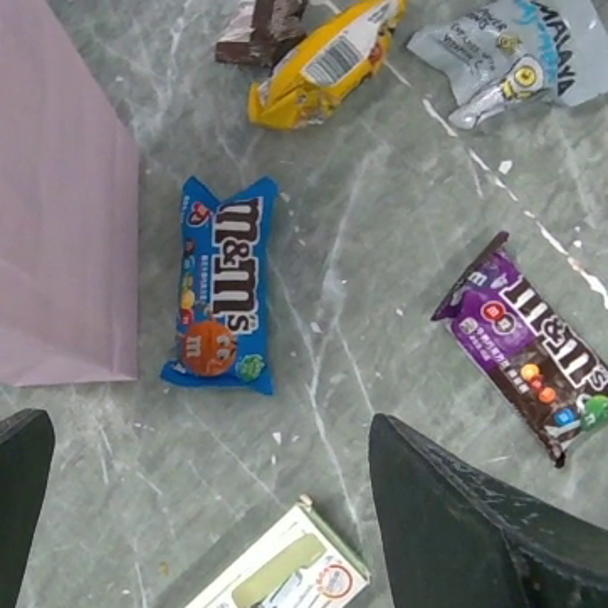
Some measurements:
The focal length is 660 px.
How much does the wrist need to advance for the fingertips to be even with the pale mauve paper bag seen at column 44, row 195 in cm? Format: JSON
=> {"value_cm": 13.5}
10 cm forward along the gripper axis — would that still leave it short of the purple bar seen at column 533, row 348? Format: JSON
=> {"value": true}
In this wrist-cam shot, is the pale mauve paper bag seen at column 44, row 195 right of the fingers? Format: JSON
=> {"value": false}
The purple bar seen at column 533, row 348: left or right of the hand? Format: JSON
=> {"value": "right"}
